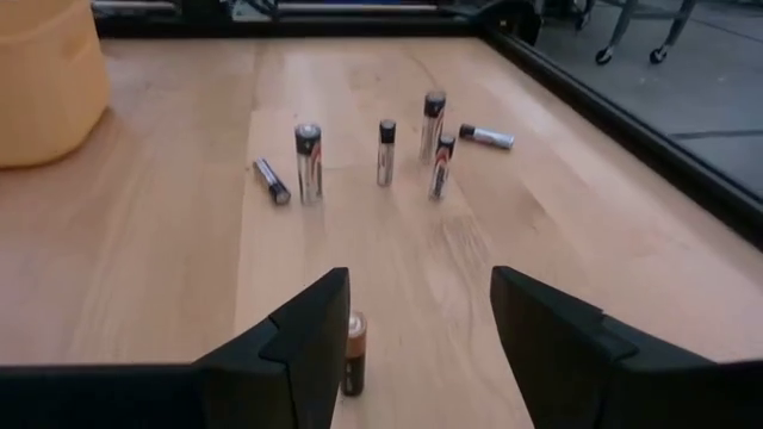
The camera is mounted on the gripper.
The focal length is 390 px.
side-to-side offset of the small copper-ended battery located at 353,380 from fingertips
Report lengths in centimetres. left 2.2 cm
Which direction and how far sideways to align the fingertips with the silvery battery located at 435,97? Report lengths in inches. right 0.9 in
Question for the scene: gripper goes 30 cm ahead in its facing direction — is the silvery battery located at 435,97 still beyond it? nope
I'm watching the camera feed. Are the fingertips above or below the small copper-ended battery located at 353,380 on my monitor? above
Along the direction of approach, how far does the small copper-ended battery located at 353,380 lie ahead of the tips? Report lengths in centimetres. 1.5 cm
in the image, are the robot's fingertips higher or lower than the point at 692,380 higher
